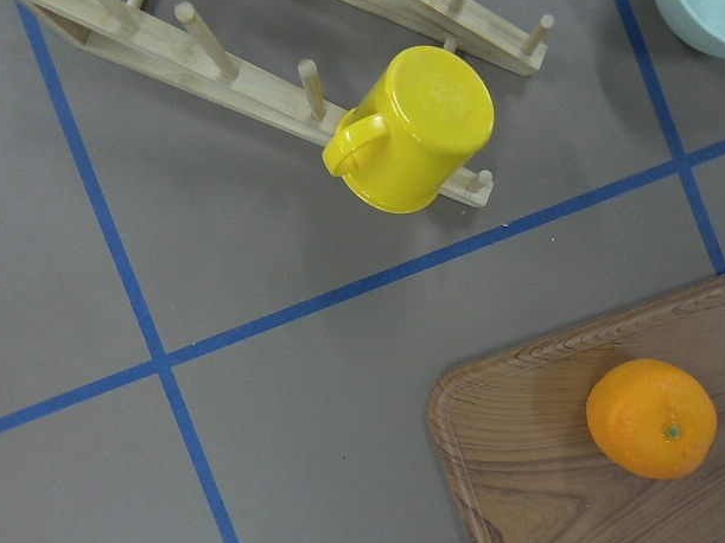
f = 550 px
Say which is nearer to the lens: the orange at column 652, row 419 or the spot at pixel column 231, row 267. the orange at column 652, row 419
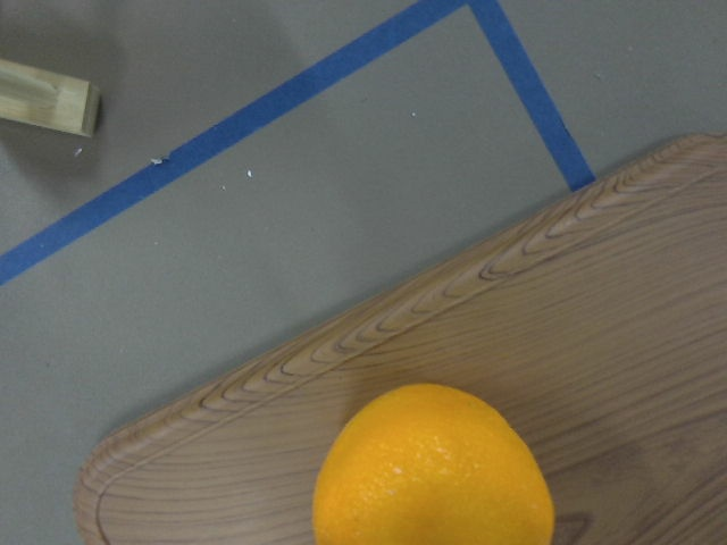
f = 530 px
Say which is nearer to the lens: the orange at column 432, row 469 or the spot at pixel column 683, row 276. the orange at column 432, row 469
